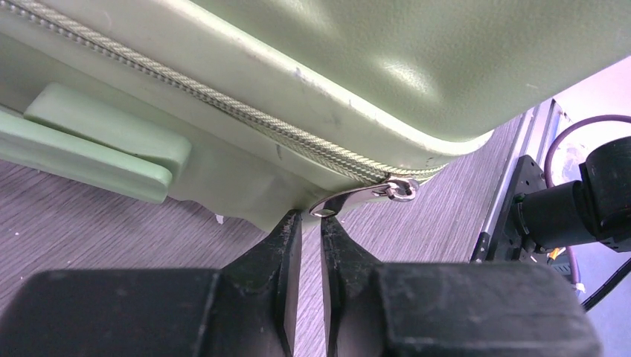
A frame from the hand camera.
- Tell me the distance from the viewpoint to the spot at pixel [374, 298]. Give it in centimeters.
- 3.7 cm or so.
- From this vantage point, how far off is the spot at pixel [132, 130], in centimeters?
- That's 10.1 cm.
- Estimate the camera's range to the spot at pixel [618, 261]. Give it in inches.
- Its depth is about 17.7 in.
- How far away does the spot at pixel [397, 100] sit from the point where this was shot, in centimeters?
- The camera is 7.6 cm from the spot at pixel [397, 100].
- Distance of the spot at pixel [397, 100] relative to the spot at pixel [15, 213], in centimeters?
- 18.6 cm
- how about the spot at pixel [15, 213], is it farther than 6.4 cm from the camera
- Yes
